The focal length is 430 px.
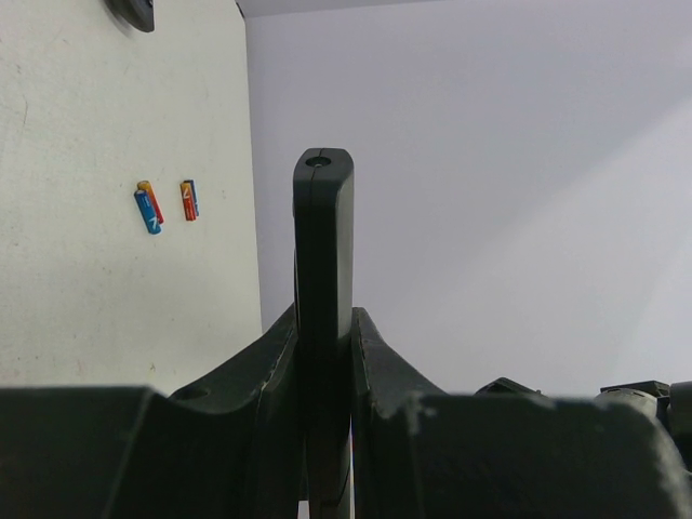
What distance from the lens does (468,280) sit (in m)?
0.822

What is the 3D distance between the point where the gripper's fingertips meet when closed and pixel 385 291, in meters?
0.688

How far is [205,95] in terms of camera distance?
1.910 feet

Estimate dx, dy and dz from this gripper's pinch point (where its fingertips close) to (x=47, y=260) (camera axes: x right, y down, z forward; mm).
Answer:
(-184, -20, 119)

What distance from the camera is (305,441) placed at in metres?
0.117

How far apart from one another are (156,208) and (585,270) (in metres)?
0.762

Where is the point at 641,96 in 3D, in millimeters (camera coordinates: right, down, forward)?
(576, -324, 812)

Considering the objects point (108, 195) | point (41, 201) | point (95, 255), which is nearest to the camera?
point (41, 201)

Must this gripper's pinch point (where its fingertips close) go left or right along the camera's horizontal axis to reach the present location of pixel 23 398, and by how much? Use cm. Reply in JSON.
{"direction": "left", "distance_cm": 2.1}

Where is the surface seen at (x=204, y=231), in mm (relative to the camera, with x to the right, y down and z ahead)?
(-179, -42, 548)

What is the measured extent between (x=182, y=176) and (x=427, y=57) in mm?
586

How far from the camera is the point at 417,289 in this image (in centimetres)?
82.8

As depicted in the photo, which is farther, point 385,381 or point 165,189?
point 165,189

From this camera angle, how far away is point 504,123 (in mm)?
825

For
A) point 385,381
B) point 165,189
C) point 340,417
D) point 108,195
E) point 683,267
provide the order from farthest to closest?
point 683,267 → point 165,189 → point 108,195 → point 340,417 → point 385,381

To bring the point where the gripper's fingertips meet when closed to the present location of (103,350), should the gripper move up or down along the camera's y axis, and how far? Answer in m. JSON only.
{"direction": "down", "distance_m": 0.048}

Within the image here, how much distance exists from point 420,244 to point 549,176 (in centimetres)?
28.3

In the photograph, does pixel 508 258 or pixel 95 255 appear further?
pixel 508 258

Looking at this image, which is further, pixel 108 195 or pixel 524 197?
pixel 524 197

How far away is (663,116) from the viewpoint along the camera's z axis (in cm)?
81.0

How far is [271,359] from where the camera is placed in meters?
0.094

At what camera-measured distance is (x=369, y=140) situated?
0.841 meters

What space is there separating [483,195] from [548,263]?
0.180 metres

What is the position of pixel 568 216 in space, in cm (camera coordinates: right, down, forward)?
(43.2, -9.2, 81.3)

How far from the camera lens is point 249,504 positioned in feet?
0.224

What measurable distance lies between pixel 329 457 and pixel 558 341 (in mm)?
811

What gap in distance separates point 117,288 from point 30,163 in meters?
0.117
